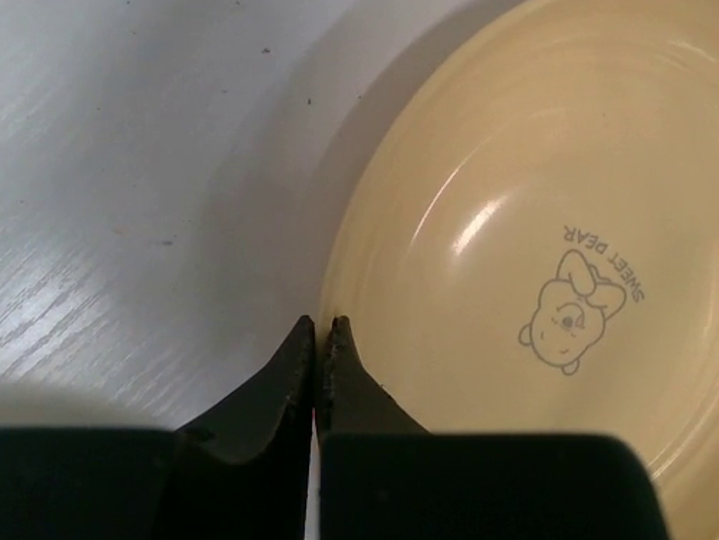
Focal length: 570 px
Q: Estimate the true distance between the white table at (x=58, y=128) and the orange-yellow plate at (x=574, y=274). In meters, please. Round it.
A: 0.15 m
Q: Estimate the true distance between pixel (x=147, y=203) and pixel (x=578, y=138). In meters, please. Round it.
A: 0.12 m
Q: Estimate the true distance between pixel (x=565, y=376) and pixel (x=337, y=150). In meters, please. Round it.
A: 0.11 m
Q: Estimate the true distance between pixel (x=476, y=55) and pixel (x=243, y=113). In meters, please. Round it.
A: 0.06 m
Q: When you look at this photo, can you tell me which of the two, the orange-yellow plate at (x=574, y=274) or the white table at (x=58, y=128), is positioned farther away from the camera that took it?
A: The orange-yellow plate
Q: Pixel (x=243, y=113) is how far from the camera in meters? Round it.
A: 0.15 m
